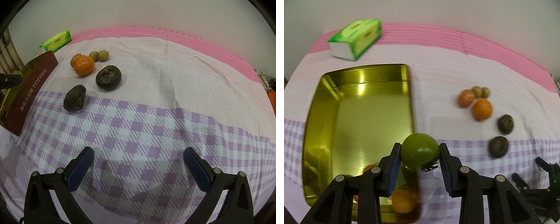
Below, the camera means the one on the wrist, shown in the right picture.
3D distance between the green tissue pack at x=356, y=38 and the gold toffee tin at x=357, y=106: 16.6 cm
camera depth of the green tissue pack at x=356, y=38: 22.1 cm
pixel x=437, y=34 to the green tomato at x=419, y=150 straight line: 38.5 cm
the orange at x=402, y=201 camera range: 12.4 cm
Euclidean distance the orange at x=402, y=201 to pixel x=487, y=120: 21.3 cm
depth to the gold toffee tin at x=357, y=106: 20.6 cm
